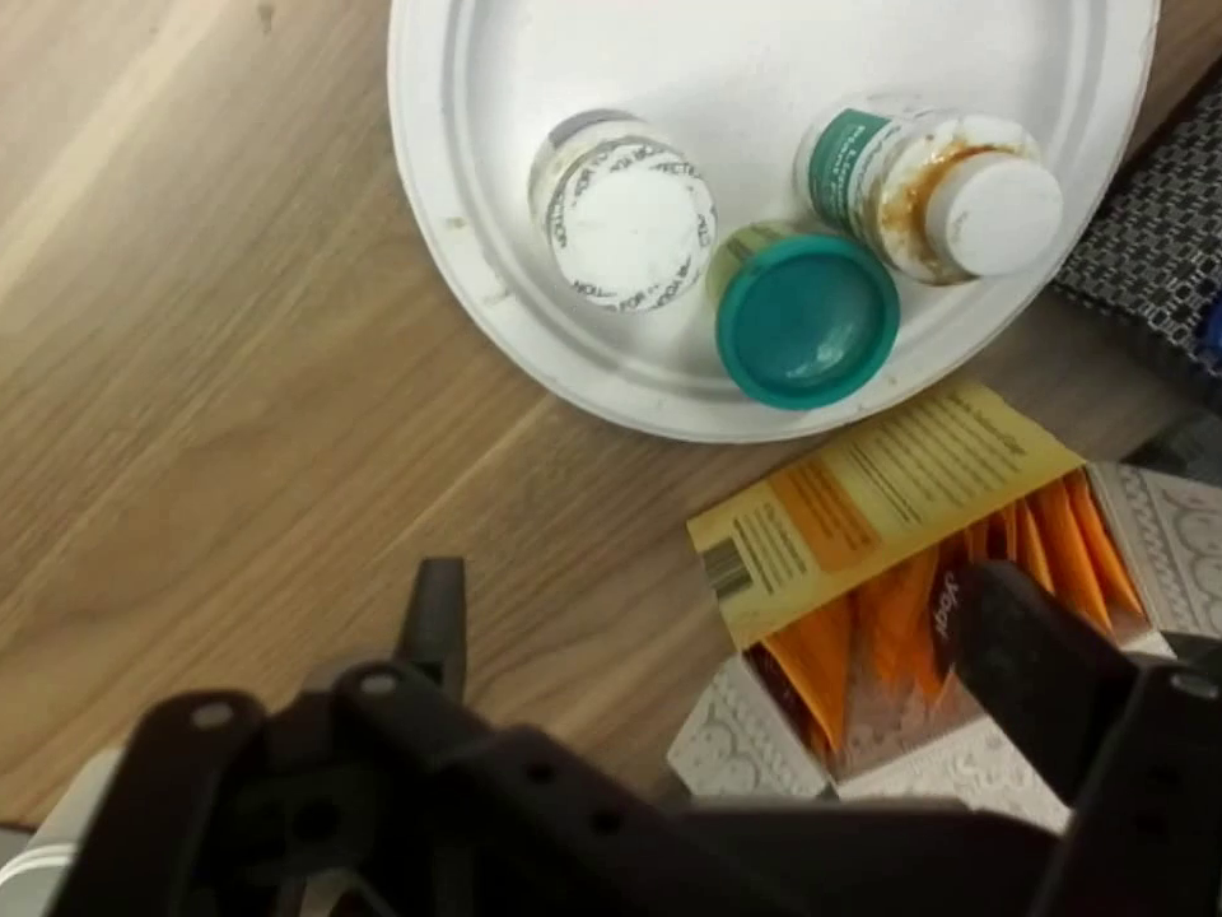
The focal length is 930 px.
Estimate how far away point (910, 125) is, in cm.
23.0
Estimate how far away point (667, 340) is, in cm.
31.3
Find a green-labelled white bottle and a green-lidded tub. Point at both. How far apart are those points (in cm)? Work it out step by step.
Green-labelled white bottle: at (848, 159), depth ~ 25.1 cm
Green-lidded tub: at (808, 322), depth ~ 26.5 cm
Offset in the image plane ~ 4.2 cm
Depth offset = 26.5 - 25.1 = 1.4 cm
Straight-line distance = sqrt(offset in the image plane**2 + depth offset**2) = sqrt(4.2**2 + 1.4**2) = 4.4 cm
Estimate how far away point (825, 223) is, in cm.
28.4
